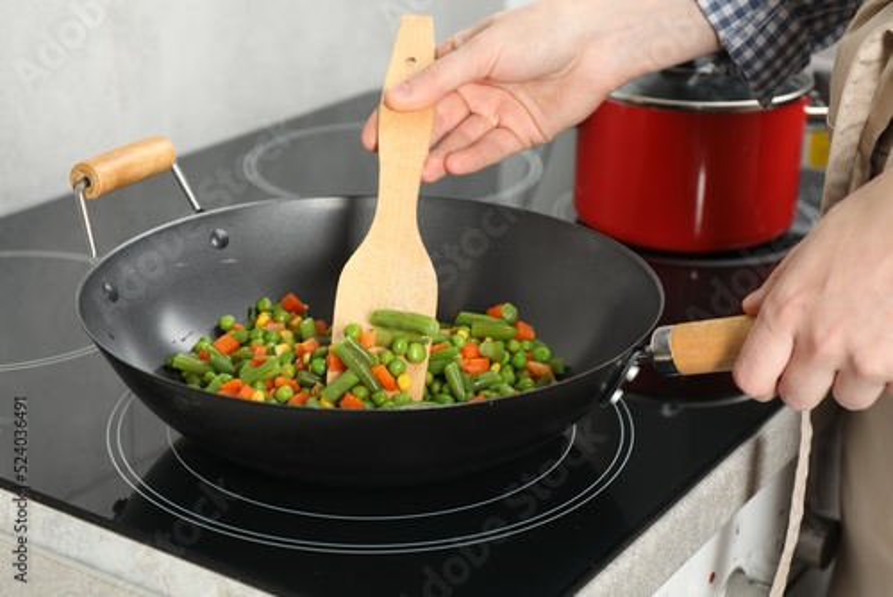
How far back from the lens is the green bean @ (406, 320)? A rough figure will do.
1.17m
How far back from the lens is the wooden spatula? A rough figure will do.
1.19m
How far back from the lens is the red pot? A rough figure will do.
1.35m
